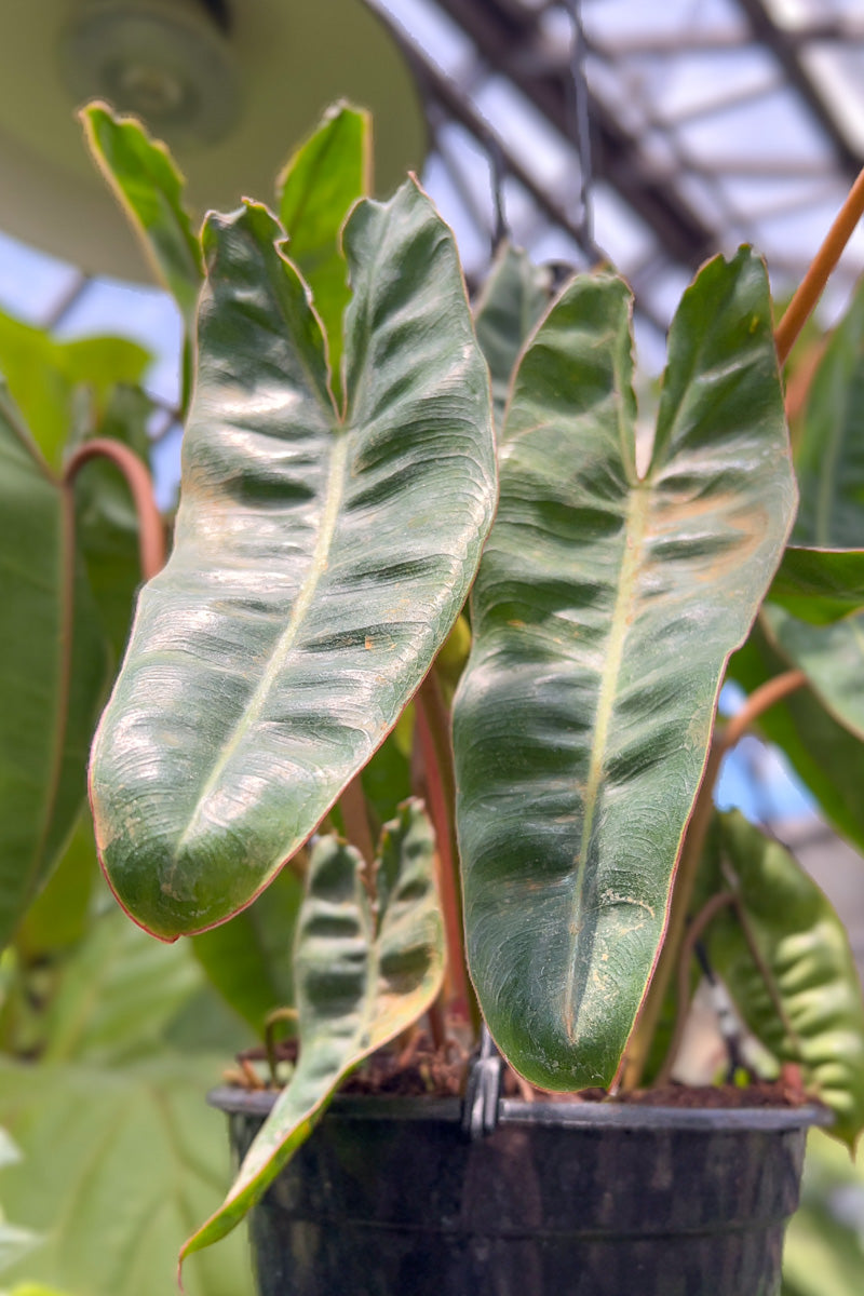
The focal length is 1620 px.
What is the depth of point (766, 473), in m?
0.47
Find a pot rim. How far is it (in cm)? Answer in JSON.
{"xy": [534, 1110], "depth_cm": 46.0}
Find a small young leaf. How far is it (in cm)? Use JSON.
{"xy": [346, 987], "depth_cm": 49.4}
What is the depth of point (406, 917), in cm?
49.5
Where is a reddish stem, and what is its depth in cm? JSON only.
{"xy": [444, 831], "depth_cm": 56.4}
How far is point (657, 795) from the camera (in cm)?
39.5
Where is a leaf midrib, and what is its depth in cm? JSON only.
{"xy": [603, 718], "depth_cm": 42.7}
